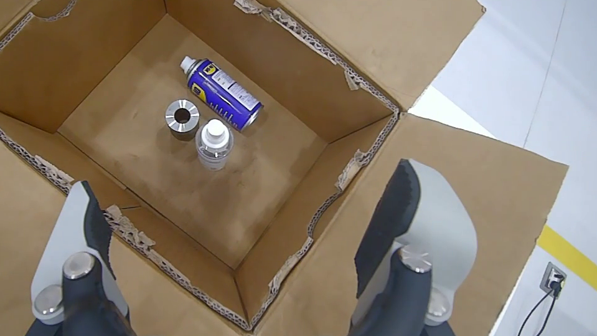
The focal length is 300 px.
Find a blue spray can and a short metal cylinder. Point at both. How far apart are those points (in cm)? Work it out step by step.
Blue spray can: at (228, 99), depth ≈ 36.2 cm
Short metal cylinder: at (180, 115), depth ≈ 35.9 cm
Gap across the image ≈ 5.9 cm
Depth gap = 36.2 - 35.9 = 0.3 cm
Straight-line distance = √(gap across the image² + depth gap²) = √(5.9² + 0.3²) = 5.9 cm
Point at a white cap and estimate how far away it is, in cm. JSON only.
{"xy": [214, 133], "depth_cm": 27.3}
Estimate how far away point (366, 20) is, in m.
0.267
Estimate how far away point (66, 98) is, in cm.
35.2
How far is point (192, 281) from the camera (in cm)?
23.8
